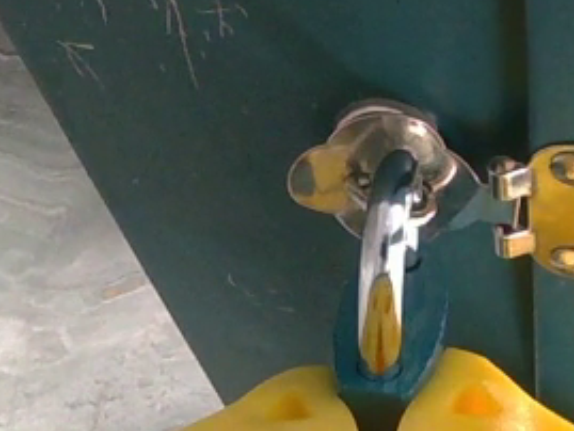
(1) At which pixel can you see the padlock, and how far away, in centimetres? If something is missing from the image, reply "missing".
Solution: (385,240), 8.2 centimetres
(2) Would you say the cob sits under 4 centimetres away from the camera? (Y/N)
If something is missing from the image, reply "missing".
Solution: missing
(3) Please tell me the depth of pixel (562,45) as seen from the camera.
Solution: 7.2 centimetres.
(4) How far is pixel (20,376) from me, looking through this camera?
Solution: 17.6 centimetres.
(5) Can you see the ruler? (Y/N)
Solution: N.
